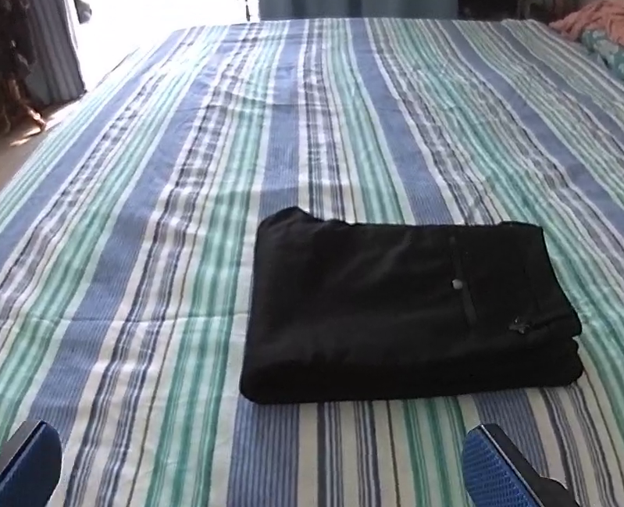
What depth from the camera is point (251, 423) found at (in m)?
0.376

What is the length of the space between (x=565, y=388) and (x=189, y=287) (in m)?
0.409

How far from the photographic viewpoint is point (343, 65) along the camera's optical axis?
1.150 m

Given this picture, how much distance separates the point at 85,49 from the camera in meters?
2.671

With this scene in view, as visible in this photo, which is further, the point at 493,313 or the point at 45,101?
the point at 45,101

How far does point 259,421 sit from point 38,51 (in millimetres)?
2653

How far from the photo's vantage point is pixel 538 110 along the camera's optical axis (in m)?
0.952

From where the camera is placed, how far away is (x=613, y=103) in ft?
3.226

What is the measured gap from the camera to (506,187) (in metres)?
0.692

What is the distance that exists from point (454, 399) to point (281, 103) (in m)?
0.725

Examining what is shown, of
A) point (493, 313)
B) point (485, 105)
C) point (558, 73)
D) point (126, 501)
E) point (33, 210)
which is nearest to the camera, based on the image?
point (126, 501)

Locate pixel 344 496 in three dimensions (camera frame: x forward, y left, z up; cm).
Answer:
(32.3, -2.8, -17.8)

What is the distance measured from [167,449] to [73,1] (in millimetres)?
3161

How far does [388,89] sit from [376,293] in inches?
27.36

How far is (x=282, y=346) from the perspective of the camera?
0.388 m

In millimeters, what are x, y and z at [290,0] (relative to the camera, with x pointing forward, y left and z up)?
(2218, 81, 1291)

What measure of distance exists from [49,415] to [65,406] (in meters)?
0.019

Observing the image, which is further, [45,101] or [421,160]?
[45,101]

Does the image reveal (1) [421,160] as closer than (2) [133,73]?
Yes

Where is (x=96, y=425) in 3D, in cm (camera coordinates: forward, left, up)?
(37.6, 18.9, -15.1)

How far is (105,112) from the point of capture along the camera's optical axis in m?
0.992

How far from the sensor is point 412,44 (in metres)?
1.315

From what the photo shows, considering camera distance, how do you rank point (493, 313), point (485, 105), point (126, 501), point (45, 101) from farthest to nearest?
point (45, 101) > point (485, 105) > point (493, 313) > point (126, 501)
